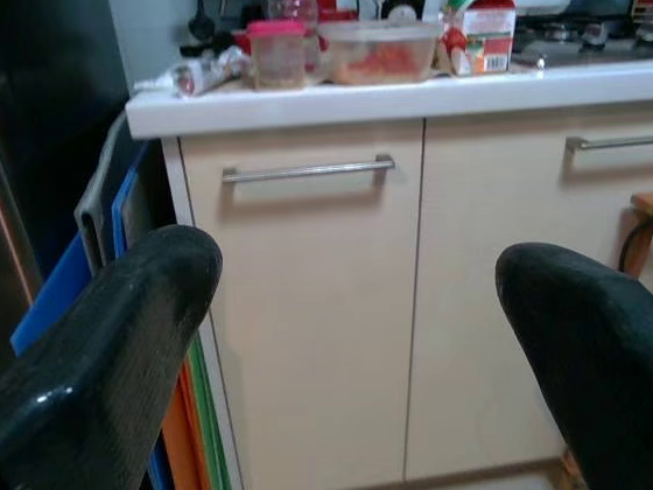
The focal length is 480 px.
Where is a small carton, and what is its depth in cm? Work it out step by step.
Location: (484, 32)
Edges: (445, 21), (514, 31)
Apparent size = √((514 − 445)² + (31 − 21)²) = 70 px
Real size ≈ 7.9 cm
Distance = focal length × real size ÷ apparent size = 480 × 7.9 ÷ 70 = 54.2 cm
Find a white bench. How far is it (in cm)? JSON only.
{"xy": [409, 97], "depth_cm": 53.0}
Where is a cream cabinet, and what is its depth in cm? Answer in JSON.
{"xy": [328, 315], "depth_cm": 66.4}
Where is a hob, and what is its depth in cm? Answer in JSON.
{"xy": [596, 34], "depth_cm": 60.5}
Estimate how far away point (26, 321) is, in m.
0.43
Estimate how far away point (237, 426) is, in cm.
74.3
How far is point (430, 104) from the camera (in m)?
0.54
